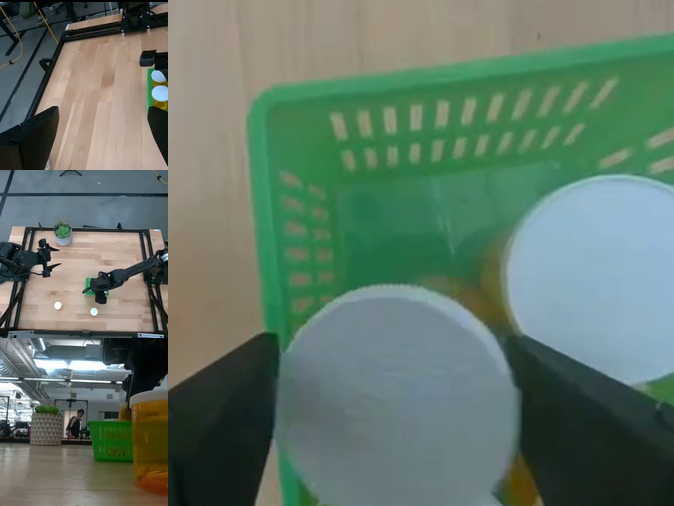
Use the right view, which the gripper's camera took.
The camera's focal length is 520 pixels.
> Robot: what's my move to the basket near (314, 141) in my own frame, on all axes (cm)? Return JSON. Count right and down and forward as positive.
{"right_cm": -2.0, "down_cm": -4.2, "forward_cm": 5.3}
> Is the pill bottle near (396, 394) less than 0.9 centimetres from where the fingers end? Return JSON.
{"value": false}
